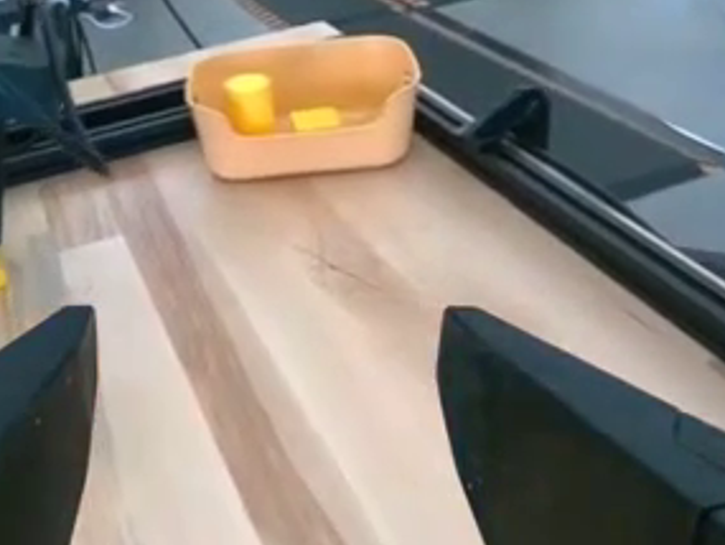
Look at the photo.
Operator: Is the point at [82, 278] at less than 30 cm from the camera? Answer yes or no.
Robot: no
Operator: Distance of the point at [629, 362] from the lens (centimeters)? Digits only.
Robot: 41.4
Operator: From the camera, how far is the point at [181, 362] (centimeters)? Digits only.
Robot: 41.3
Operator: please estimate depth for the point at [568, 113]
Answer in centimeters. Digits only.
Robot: 248.7
